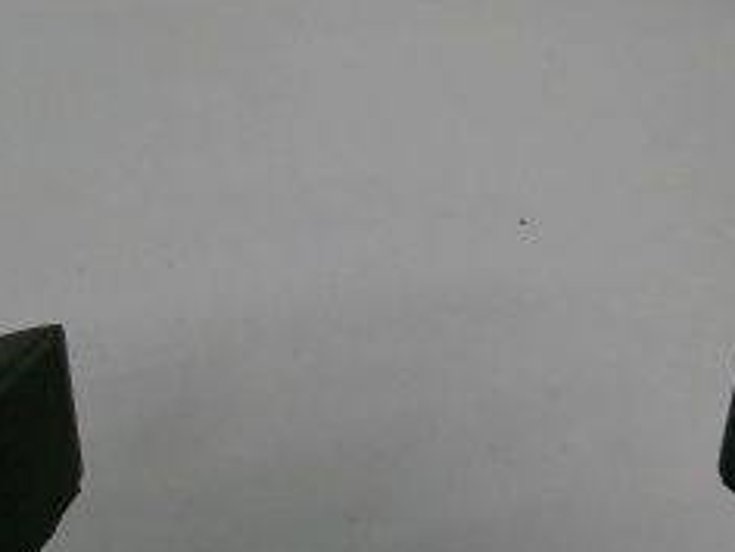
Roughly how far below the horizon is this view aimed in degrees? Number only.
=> 54
